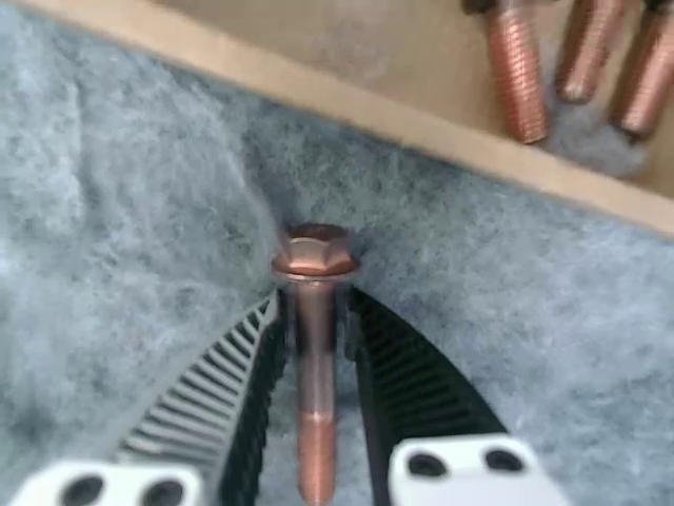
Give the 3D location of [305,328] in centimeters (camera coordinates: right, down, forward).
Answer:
(-0.7, 1.8, 11.9)

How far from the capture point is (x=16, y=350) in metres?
0.131

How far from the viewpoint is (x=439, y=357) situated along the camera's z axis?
0.102 metres

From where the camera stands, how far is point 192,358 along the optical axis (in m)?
0.101

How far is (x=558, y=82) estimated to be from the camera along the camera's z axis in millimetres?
132

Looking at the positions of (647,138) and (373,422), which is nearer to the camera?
(373,422)

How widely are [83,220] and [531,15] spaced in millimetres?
130

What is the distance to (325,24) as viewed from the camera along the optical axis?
120 millimetres

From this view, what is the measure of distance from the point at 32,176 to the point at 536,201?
138 mm

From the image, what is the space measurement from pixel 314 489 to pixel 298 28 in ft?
0.417

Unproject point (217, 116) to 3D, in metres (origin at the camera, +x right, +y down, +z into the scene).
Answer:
(-0.031, -0.037, 0.126)

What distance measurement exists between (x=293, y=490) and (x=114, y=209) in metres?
0.101

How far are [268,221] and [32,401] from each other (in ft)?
0.274

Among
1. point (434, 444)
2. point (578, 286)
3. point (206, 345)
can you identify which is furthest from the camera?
point (578, 286)

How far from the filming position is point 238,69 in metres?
0.092

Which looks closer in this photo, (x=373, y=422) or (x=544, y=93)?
(x=373, y=422)

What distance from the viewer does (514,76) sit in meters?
0.124

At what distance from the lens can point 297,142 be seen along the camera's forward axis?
129 mm

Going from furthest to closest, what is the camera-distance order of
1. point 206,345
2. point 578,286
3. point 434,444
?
point 578,286 > point 206,345 > point 434,444

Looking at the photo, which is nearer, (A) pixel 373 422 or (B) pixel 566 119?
(A) pixel 373 422

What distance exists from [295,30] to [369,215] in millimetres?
52

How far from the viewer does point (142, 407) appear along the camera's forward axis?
0.289 feet

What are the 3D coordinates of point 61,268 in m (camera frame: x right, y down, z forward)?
(-0.074, 0.004, 0.129)
